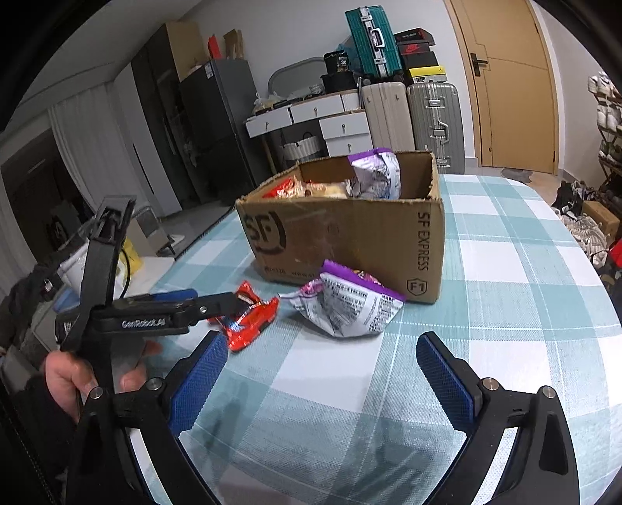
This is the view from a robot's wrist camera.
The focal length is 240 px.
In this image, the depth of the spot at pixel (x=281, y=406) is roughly 17.3 cm.
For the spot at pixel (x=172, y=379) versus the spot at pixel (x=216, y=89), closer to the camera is the spot at pixel (x=172, y=379).
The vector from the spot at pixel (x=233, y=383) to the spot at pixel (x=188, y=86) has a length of 270.4 cm.
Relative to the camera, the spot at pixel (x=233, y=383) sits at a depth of 20.0 cm.
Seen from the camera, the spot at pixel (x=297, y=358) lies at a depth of 21.1 cm.
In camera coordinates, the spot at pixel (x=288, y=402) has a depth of 17.5 cm.
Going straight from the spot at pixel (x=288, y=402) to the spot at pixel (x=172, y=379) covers 13.2 cm.
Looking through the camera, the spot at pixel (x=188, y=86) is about 158.3 cm away.
